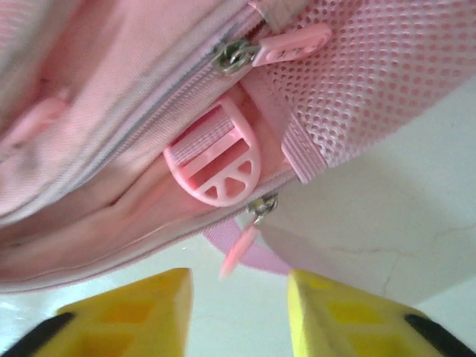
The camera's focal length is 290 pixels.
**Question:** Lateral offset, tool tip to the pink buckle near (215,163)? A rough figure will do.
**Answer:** 0.01 meters to the left, more or less.

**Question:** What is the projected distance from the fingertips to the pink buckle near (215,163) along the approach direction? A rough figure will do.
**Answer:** I'd say 0.03 meters.

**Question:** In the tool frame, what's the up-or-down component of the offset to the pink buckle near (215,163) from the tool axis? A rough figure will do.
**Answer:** It's 0.03 meters up.

